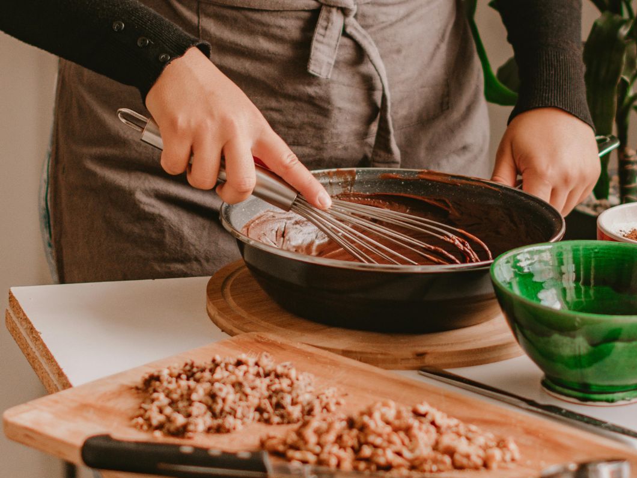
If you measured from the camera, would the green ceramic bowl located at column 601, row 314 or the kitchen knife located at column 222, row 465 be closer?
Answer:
kitchen knife
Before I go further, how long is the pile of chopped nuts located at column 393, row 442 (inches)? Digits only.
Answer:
6
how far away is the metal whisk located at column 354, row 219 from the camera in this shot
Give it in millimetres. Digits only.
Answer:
960
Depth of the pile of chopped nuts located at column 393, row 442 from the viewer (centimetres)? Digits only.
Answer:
73
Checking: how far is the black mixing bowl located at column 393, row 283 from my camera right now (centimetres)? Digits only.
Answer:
86
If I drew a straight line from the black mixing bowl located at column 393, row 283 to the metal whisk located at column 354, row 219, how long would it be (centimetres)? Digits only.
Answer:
12
